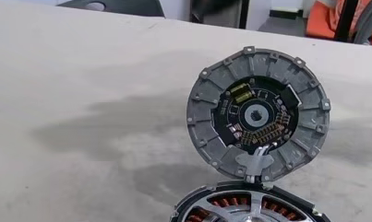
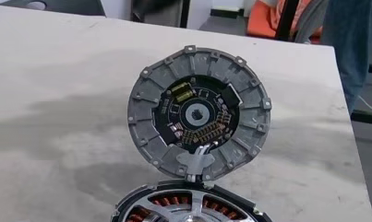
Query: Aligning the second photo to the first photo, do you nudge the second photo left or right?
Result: right
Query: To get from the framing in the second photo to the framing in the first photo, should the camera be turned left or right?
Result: left
